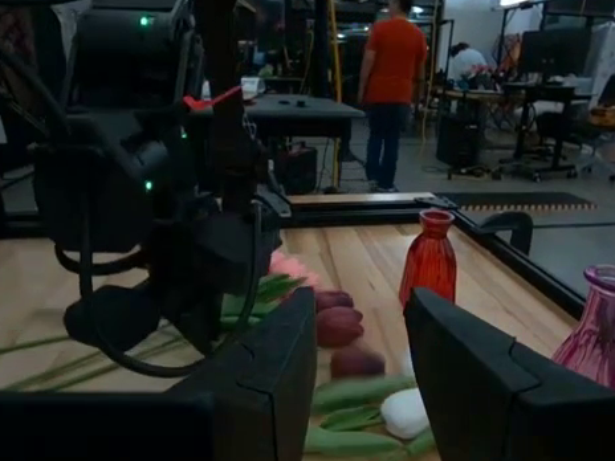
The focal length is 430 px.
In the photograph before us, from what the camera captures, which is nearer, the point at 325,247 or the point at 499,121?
the point at 325,247

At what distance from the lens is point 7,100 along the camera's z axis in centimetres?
58.7

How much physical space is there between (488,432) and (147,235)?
0.21 m

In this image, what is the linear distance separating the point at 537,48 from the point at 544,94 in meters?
0.48

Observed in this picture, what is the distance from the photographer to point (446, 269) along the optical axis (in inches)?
17.56

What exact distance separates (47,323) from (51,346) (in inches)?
1.73

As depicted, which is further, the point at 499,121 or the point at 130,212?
the point at 499,121

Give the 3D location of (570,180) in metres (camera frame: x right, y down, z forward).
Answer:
(2.462, -0.465, 3.912)

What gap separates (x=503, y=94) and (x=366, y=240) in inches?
158.54

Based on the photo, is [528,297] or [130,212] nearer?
[130,212]

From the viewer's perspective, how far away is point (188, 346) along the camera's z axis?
40.9cm

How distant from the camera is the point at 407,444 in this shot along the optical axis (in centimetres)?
29.3

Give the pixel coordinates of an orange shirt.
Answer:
(396, 64)

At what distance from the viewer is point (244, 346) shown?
0.239 feet

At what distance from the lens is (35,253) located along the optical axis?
0.60m

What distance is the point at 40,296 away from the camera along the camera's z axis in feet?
1.61

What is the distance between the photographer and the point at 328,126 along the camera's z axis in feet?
3.50

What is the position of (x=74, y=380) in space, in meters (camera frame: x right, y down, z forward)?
(-0.193, 0.125, 0.364)
